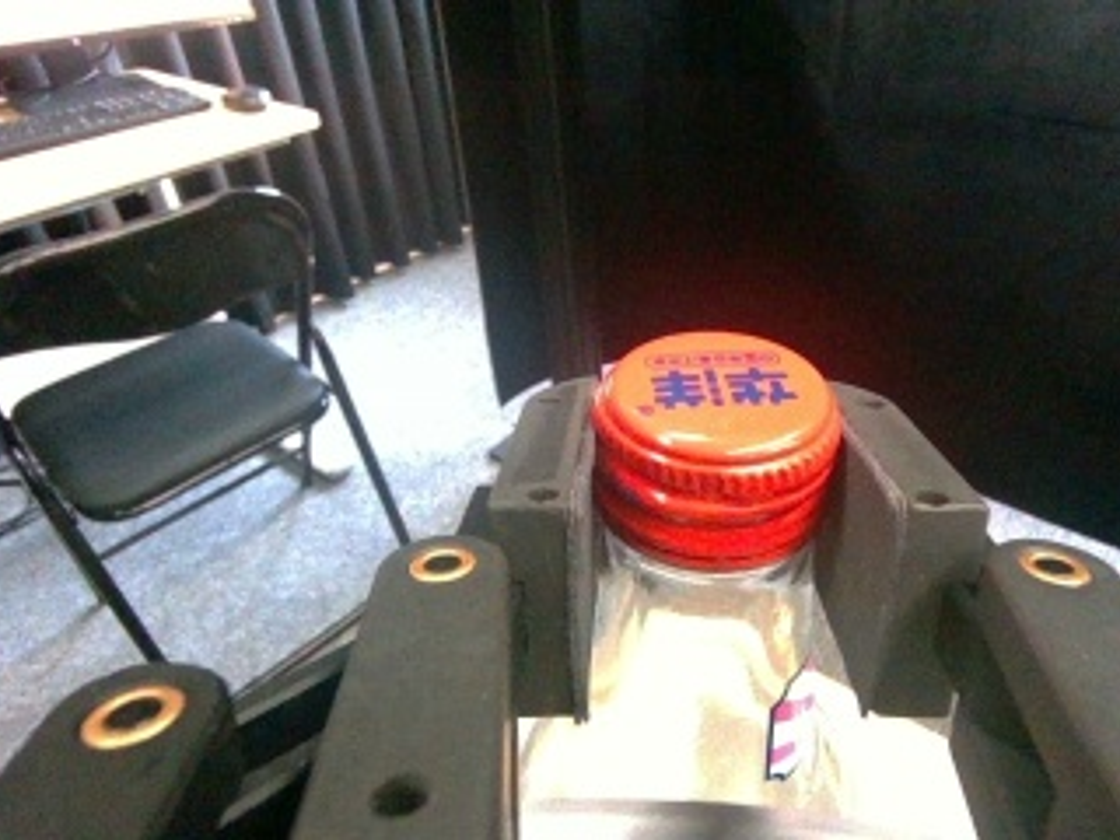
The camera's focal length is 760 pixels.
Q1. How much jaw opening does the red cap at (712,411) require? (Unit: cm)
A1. Approximately 2.7cm

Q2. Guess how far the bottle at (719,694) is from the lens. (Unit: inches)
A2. Approximately 3.7in

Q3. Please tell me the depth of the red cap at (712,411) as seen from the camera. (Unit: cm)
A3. Approximately 9.1cm

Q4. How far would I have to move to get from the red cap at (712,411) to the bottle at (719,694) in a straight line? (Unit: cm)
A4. Approximately 3.6cm

